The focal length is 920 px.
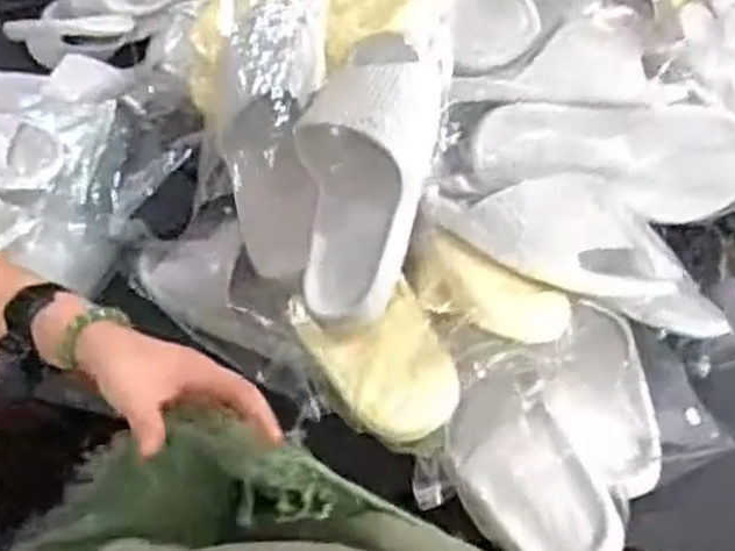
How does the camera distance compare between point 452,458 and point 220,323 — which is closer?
point 452,458

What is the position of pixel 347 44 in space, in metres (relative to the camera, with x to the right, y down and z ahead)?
(-0.020, -0.228, 0.913)

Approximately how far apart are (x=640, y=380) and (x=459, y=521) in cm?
21.7

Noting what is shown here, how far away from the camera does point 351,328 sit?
79.0 cm

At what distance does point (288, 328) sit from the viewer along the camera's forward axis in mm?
833

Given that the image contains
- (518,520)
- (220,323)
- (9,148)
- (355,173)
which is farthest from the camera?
(9,148)

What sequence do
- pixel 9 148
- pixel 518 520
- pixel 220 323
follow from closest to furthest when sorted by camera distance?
pixel 518 520
pixel 220 323
pixel 9 148

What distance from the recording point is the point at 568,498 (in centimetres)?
72.9

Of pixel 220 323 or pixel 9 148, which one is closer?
pixel 220 323

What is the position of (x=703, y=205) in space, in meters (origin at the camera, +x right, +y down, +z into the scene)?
(0.317, -0.067, 0.879)

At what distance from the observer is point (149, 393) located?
0.648 metres

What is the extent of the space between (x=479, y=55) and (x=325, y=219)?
244 millimetres

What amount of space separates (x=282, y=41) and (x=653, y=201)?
373mm

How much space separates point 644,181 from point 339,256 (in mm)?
277

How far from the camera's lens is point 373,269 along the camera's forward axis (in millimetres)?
803

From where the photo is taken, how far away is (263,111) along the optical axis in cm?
86.3

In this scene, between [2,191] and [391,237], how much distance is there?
0.485 metres

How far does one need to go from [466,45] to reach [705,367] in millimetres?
385

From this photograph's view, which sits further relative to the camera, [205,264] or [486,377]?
[205,264]

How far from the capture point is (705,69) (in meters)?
0.949

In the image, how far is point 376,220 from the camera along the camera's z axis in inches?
31.47

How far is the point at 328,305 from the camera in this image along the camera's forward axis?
825mm

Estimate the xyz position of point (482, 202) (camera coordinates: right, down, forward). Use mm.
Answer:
(95, -61, 772)
